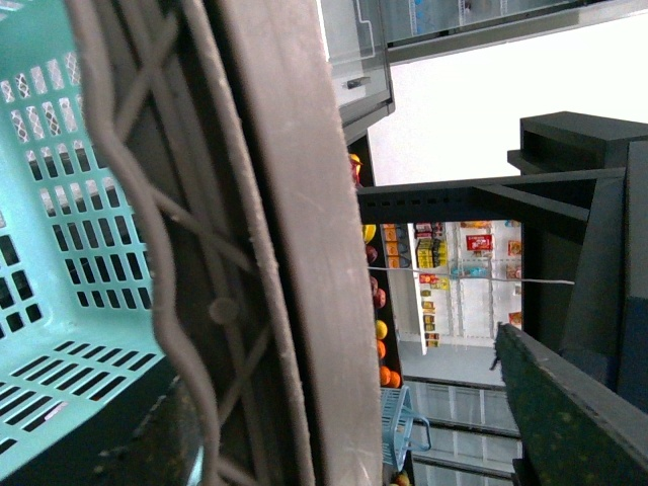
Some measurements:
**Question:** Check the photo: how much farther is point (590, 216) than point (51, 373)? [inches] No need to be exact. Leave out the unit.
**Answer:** 6

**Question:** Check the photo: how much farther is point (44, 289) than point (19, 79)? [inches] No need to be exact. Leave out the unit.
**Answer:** 2

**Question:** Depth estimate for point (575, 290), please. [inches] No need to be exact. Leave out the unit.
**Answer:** 12

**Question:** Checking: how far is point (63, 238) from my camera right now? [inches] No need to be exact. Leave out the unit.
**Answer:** 12

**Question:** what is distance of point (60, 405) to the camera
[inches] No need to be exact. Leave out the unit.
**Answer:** 10

